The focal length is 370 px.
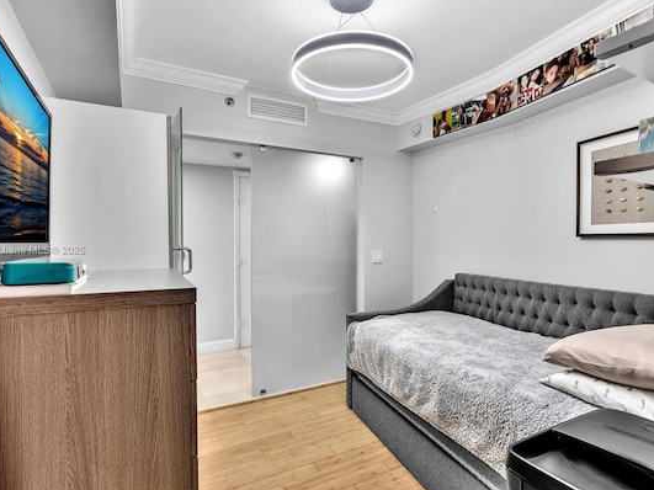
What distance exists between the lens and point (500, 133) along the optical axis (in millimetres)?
2971

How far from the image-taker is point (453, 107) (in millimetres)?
3120

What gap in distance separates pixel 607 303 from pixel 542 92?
4.53ft

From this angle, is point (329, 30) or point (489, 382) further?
point (329, 30)

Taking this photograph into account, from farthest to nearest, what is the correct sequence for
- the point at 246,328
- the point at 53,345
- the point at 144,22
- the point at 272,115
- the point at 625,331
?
the point at 246,328 → the point at 272,115 → the point at 144,22 → the point at 625,331 → the point at 53,345

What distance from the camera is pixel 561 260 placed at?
2.55 meters

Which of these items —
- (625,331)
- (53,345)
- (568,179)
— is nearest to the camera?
(53,345)

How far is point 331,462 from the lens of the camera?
2.17 meters

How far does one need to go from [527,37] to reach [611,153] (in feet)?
2.87

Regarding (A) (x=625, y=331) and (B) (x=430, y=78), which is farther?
(B) (x=430, y=78)

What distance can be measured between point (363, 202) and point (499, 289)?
1420mm

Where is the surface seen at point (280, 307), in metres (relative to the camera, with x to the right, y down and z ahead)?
(-0.42, 0.56, 3.25)

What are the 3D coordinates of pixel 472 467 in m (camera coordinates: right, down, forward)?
(0.65, 0.99, 1.63)

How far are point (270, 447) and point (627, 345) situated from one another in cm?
201

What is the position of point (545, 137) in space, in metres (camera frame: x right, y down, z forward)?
(1.55, -0.77, 2.64)

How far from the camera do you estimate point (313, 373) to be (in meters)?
3.38

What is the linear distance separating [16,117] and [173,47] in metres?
1.44

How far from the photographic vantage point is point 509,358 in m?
1.96

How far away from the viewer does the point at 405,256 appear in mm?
3795

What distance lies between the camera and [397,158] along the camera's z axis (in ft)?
12.3

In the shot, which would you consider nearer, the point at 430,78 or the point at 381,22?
the point at 381,22

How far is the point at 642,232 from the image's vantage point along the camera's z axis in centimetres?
211

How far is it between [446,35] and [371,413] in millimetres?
2510
